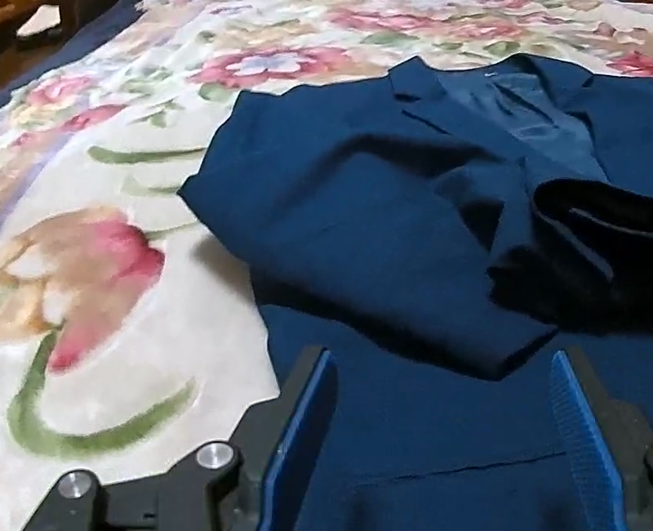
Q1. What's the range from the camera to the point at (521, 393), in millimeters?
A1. 177 mm

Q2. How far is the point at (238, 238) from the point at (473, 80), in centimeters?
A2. 33.8 cm

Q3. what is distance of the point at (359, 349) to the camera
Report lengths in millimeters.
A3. 206 mm

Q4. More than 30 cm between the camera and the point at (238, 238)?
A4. No

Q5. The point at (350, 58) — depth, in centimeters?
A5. 60.0 cm

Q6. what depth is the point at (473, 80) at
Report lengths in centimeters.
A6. 46.5 cm

